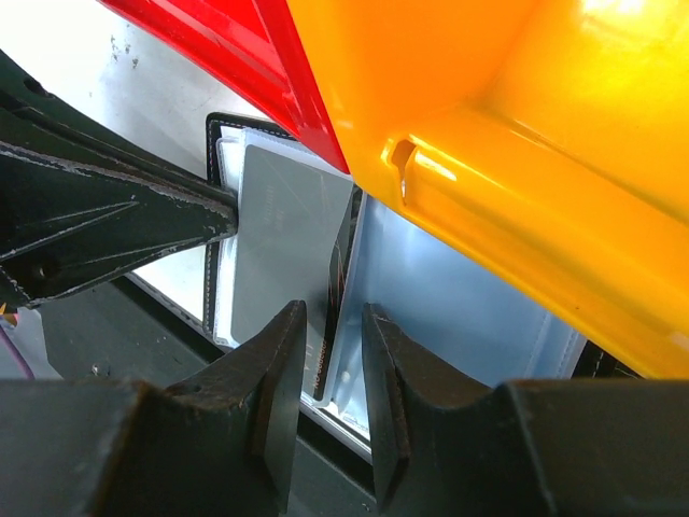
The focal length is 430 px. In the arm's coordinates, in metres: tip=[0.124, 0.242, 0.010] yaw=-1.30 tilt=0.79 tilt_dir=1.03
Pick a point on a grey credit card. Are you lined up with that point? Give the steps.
Grey credit card: pixel (293, 242)
Spot straight below the gripper: (336, 308)
Gap right in the image ~ -0.019 m
Gap up in the image ~ 0.021 m
Image right, in the arm's axes = (cos(yaw), sin(yaw)) = (cos(-1.30), sin(-1.30)) = (0.267, -0.964)
Image up, in the arm's axes = (-sin(yaw), cos(yaw)) = (0.964, 0.267)
Move = gap right * image right + gap up * image up = -0.019 * (0.267, -0.964) + 0.021 * (0.964, 0.267) = (0.015, 0.024) m
Target = tip + move = (0.124, 0.242) + (0.015, 0.024) = (0.139, 0.266) m
Distance to move = sqrt(0.015**2 + 0.024**2) = 0.028 m
Lined up (within 0.02 m)? 0.028 >= 0.02, so no
